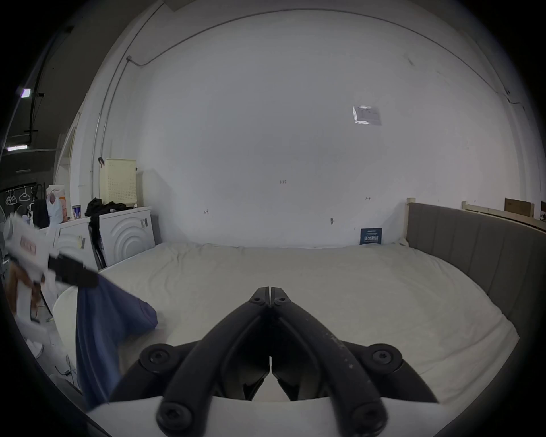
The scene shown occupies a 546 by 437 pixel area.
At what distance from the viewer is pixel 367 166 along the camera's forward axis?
99.1cm

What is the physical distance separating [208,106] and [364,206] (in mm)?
1527

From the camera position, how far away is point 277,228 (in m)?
1.175

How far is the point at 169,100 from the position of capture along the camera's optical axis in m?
1.173

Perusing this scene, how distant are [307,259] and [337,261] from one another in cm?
16.6

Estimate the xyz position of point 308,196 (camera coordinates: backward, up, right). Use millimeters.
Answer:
(-1102, 157, 249)

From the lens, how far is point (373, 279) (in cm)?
57.7

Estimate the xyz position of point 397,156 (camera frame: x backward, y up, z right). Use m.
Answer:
(-0.926, 0.471, 0.939)

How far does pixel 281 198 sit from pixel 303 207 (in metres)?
0.168

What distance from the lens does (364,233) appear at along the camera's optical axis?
1064 mm

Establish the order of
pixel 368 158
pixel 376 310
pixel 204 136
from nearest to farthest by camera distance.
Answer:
pixel 376 310 → pixel 368 158 → pixel 204 136

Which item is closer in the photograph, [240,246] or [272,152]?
[272,152]

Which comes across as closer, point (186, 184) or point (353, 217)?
point (353, 217)

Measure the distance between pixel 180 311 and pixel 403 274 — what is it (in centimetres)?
91.4

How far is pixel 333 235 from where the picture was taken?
111.0cm

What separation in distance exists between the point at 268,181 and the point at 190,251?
75.3cm

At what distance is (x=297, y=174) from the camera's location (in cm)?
109.3

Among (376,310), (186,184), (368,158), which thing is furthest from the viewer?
(186,184)

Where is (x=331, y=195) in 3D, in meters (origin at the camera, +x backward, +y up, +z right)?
(-1.073, 0.163, 0.408)

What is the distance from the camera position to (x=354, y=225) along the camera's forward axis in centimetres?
107.2

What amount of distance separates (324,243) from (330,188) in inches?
15.54

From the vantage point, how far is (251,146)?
1.120 meters

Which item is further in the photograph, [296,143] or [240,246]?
[240,246]
